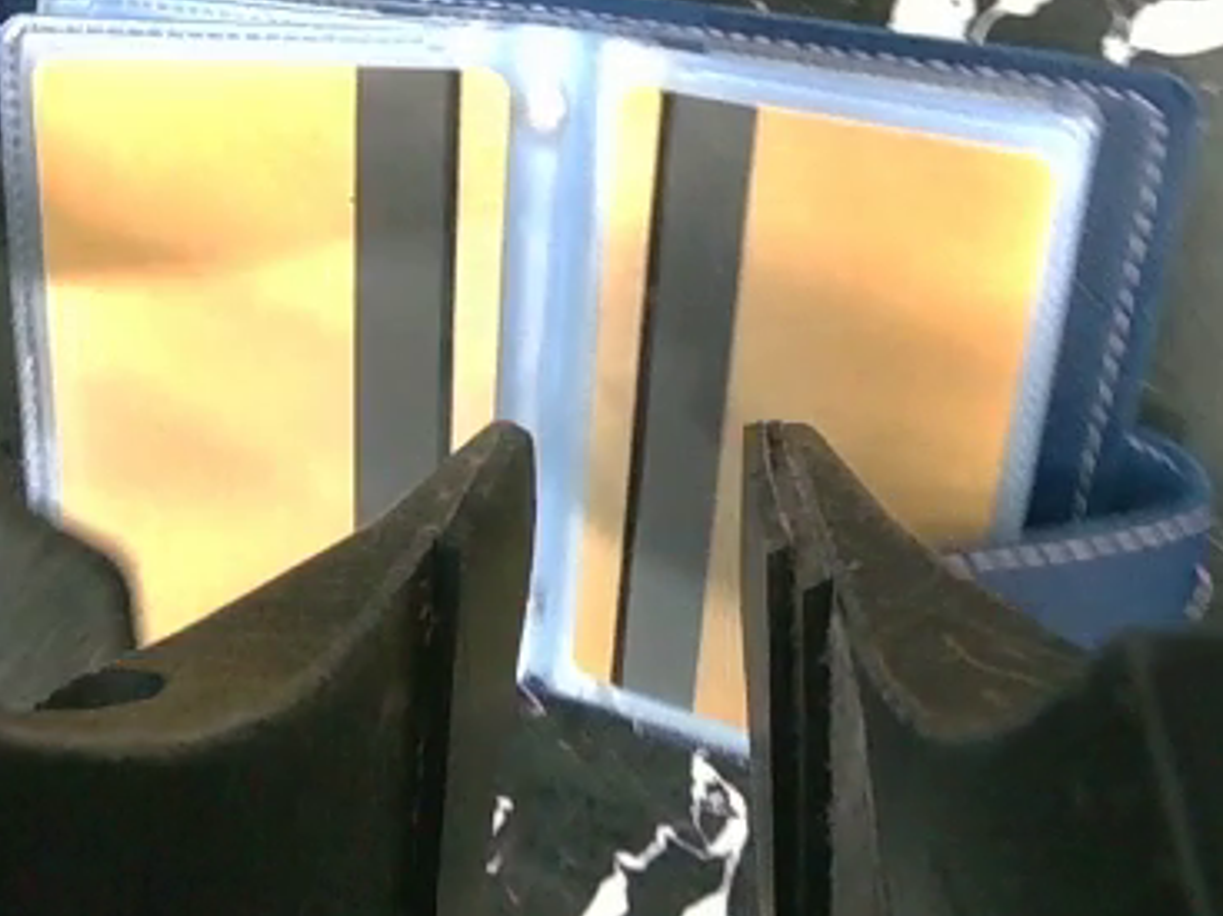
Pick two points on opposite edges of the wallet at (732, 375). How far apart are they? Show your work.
Real size ≈ 13.4 cm
Edges: (15, 290), (1133, 424)
Size in the image = √((1133 − 15)² + (424 − 290)²) = 1126 px
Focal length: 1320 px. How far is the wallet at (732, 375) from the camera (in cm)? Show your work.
Distance = focal length × real size / size in the image = 1320 × 13.4 / 1126 = 15.7 cm
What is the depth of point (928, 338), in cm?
15.3
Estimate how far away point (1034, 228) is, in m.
0.15
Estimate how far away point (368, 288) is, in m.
0.17
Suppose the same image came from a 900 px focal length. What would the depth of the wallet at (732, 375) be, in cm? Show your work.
Distance = focal length × real size / size in the image = 900 × 13.4 / 1126 = 10.7 cm
